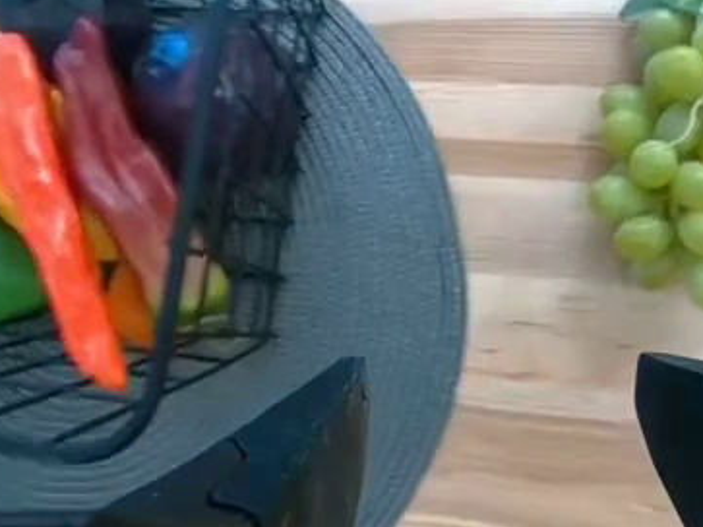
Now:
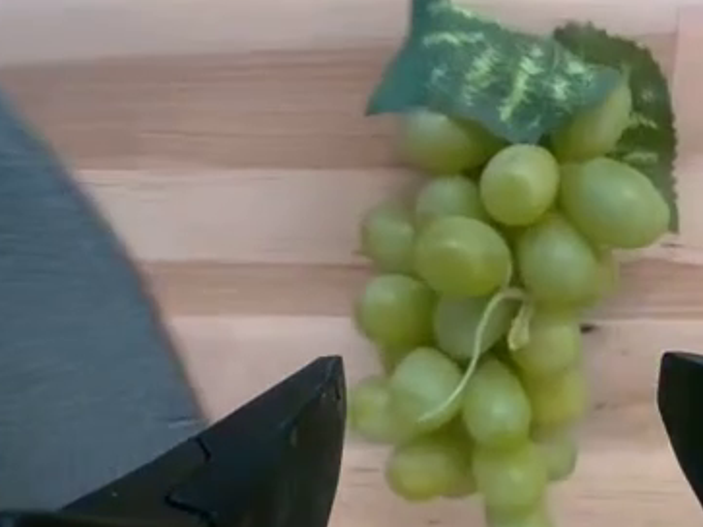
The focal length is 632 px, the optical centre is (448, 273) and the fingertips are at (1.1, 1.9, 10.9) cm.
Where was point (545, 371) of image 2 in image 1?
out of view
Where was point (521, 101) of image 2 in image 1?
out of view
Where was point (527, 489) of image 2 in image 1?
out of view
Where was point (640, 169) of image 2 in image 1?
out of view
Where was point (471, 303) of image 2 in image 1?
[683, 108]
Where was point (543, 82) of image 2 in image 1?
out of view
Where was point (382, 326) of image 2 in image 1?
[622, 132]
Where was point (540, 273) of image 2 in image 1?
out of view
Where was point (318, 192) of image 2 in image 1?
[564, 99]
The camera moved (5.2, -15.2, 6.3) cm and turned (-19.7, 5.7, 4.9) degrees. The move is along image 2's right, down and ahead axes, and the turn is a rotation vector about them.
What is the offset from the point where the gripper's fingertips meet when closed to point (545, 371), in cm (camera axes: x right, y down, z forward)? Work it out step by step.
Match in image 1: out of view, so can't triangulate
Depth ~ 15.1 cm
Right of the camera = (x - centre x) * depth / focal length = (545 - 448) * 15.1 / 632 = 2.3 cm
Down from the camera = (y - centre y) * depth / focal length = (371 - 273) * 15.1 / 632 = 2.3 cm
From the fingertips = (right, down, depth) - fingertips = (2.3, 2.3, 15.1) - (1.1, 1.9, 10.9) = (1.2, 0.4, 4.2) cm
Between the fingers? no
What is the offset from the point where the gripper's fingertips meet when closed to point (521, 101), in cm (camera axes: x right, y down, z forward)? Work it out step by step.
Match in image 1: out of view, so can't triangulate
Depth ~ 13.8 cm
Right of the camera = (x - centre x) * depth / focal length = (521 - 448) * 13.8 / 632 = 1.6 cm
Down from the camera = (y - centre y) * depth / focal length = (101 - 273) * 13.8 / 632 = -3.8 cm
From the fingertips = (right, down, depth) - fingertips = (1.6, -3.8, 13.8) - (1.1, 1.9, 10.9) = (0.5, -5.7, 2.9) cm
Between the fingers? no
